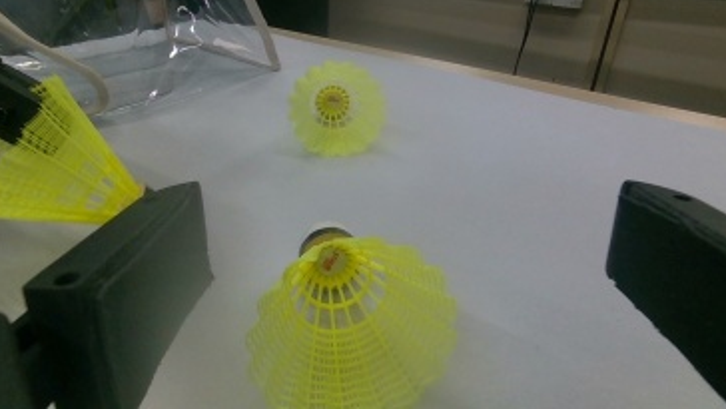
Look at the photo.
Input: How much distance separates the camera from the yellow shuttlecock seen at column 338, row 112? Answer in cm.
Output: 29.8 cm
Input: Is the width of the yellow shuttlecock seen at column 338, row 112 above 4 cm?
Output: Yes
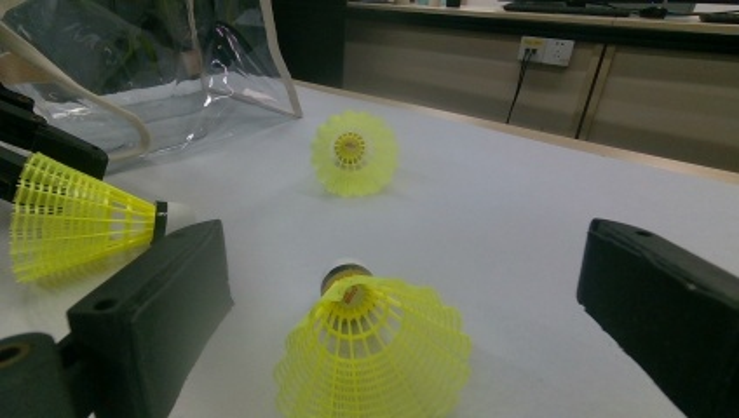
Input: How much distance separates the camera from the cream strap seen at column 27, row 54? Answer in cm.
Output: 22.7 cm
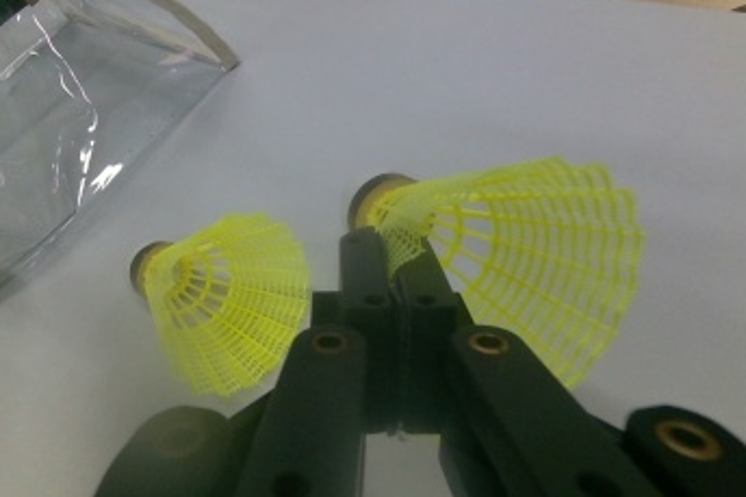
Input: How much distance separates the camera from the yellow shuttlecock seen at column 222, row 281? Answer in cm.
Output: 19.9 cm
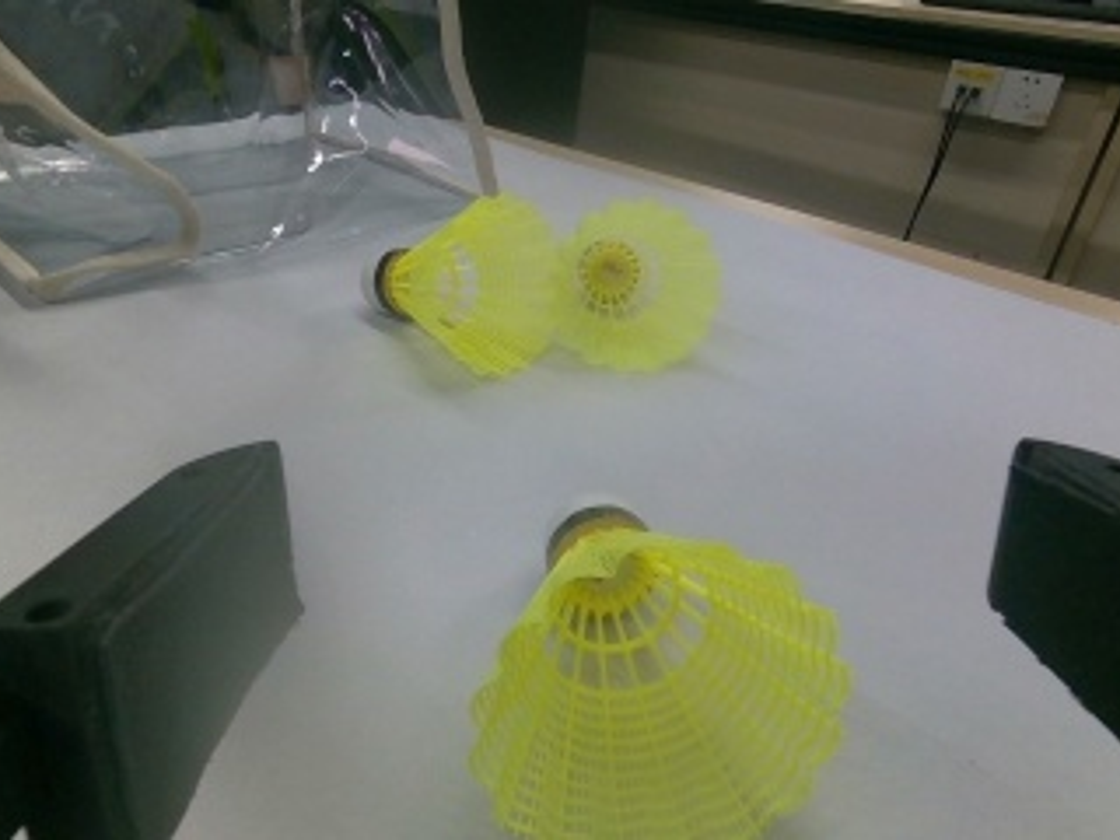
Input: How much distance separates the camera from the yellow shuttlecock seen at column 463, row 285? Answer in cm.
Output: 28.9 cm
